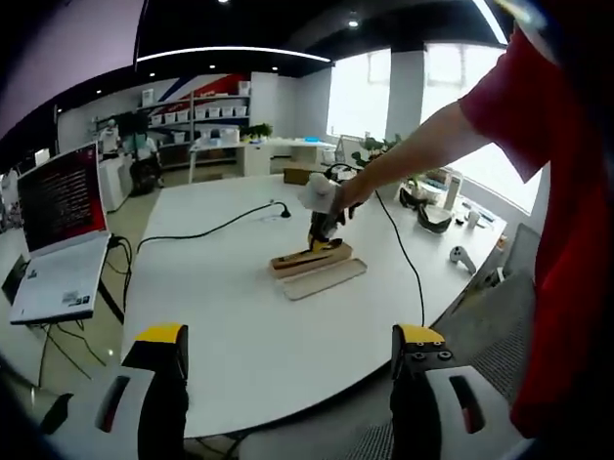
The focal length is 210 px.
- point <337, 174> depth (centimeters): 112
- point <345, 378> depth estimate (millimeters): 278
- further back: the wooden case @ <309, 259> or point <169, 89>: point <169, 89>
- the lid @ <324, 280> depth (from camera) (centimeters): 49
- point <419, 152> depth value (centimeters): 30
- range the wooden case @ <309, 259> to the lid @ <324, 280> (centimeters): 8
